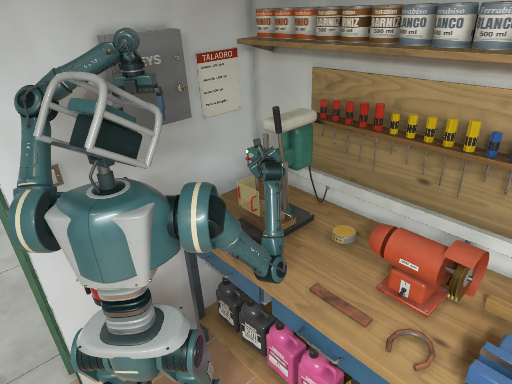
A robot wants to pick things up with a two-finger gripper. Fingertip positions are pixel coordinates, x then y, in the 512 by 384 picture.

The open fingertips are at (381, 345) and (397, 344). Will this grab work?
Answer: Yes

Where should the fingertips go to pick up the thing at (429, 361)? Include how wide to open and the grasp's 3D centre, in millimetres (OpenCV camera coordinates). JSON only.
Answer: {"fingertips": [[423, 350], [440, 356]], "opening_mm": 44, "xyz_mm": [483, 444, 1006]}

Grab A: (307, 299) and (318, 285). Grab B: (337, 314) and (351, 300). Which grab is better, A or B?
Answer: B

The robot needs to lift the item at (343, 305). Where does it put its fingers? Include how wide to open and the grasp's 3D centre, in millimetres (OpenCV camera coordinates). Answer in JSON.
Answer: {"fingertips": [[335, 310], [348, 300]], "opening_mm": 63, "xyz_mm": [276, 365, 1178]}

